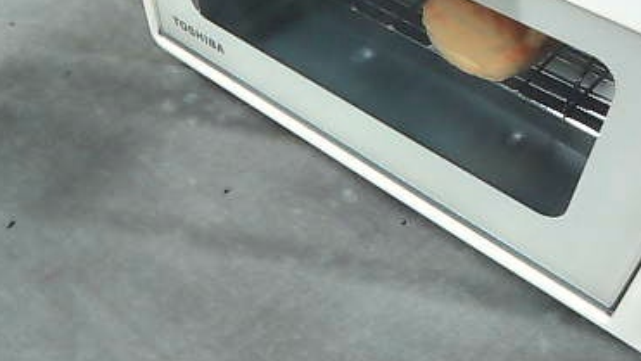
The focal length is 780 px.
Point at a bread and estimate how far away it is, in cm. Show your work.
Pixel: (477, 38)
Opposite edges: (423, 16), (529, 63)
Apparent span = √((529 - 423)² + (63 - 16)²) = 116 px
Physical span ≈ 4.9 cm
Depth = focal length × physical span / apparent span = 780 × 4.9 / 116 = 32.9 cm
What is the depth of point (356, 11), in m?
0.468
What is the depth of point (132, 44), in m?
0.517
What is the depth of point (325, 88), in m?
0.392
